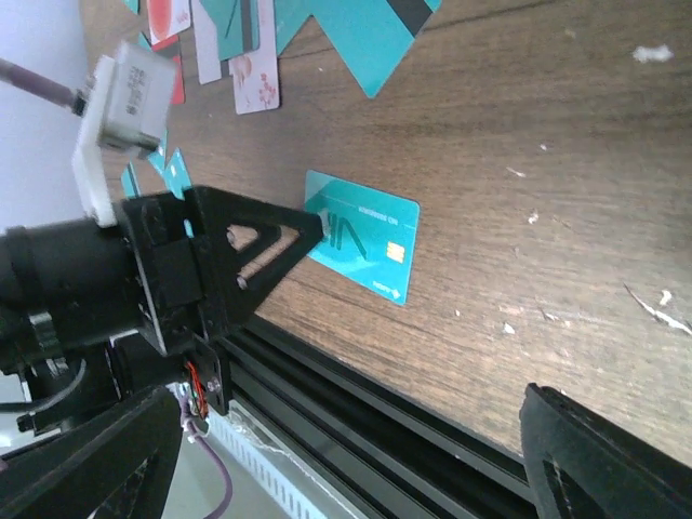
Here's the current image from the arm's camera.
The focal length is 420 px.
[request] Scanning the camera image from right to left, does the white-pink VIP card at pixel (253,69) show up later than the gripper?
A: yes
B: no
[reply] A
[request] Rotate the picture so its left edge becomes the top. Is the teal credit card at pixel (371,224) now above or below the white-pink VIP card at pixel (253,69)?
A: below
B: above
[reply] A
